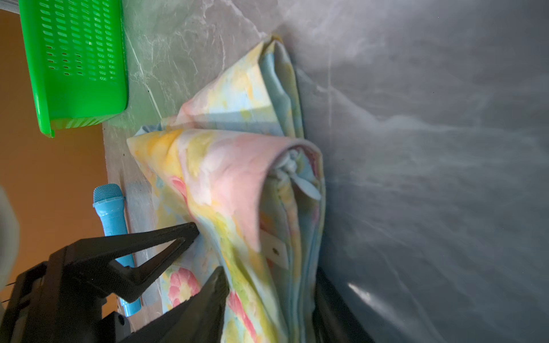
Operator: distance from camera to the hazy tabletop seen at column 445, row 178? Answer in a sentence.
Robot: The camera sees the hazy tabletop seen at column 445, row 178 at a depth of 0.062 meters.
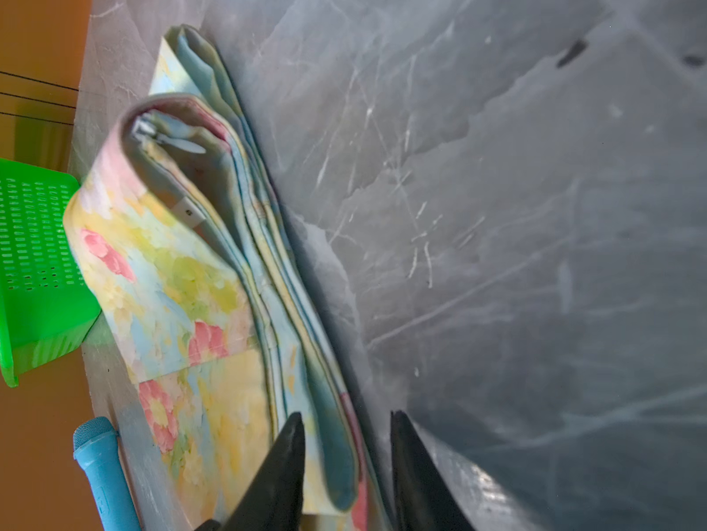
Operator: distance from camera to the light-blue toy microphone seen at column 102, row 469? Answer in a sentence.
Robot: The camera sees the light-blue toy microphone seen at column 102, row 469 at a depth of 0.406 meters.
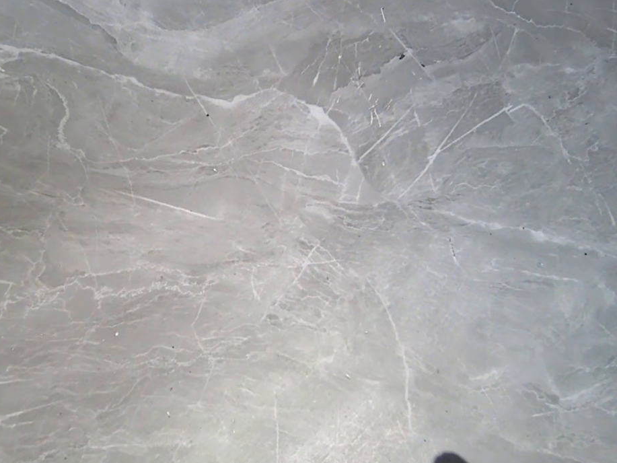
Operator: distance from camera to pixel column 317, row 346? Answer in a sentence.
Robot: The camera sees pixel column 317, row 346 at a depth of 0.297 meters.
